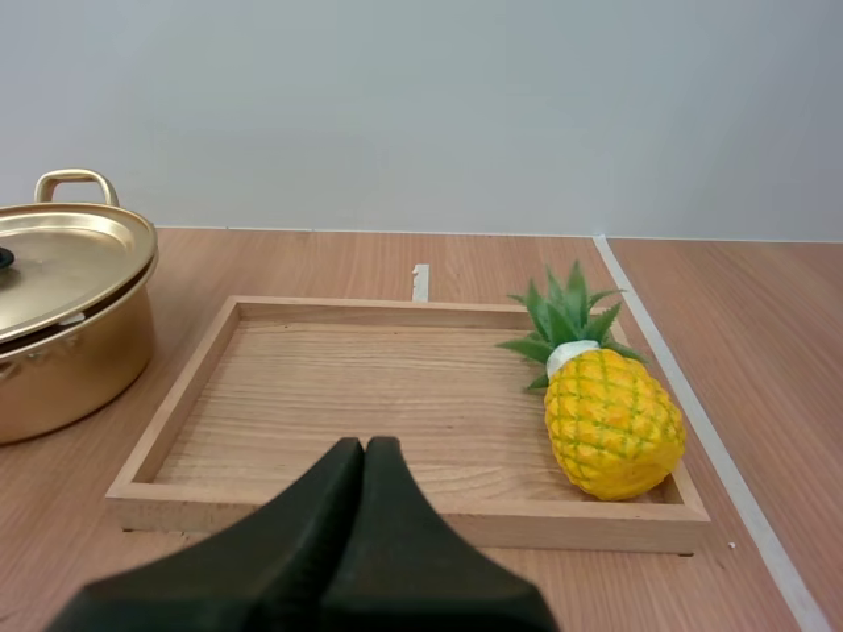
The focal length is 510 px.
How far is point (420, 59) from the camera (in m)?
0.386
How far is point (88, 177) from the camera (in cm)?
34.6
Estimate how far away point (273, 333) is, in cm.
33.7
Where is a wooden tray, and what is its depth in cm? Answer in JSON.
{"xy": [287, 375], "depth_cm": 30.6}
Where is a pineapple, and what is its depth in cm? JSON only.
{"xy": [613, 421], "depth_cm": 20.9}
